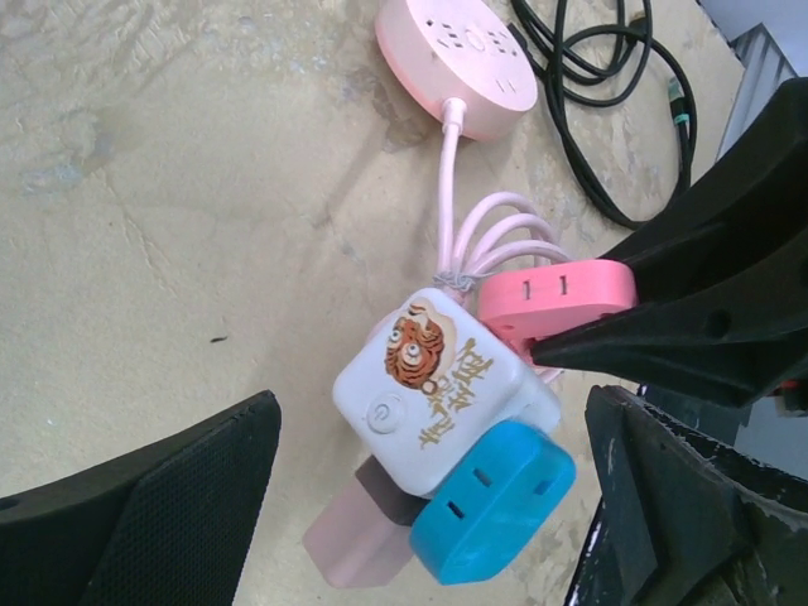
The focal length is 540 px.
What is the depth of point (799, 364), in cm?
15.2
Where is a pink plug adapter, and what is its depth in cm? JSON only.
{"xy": [448, 44], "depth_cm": 29.3}
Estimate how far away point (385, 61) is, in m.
0.326
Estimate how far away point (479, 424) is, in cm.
17.3
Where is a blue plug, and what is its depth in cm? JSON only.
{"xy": [500, 493], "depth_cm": 16.6}
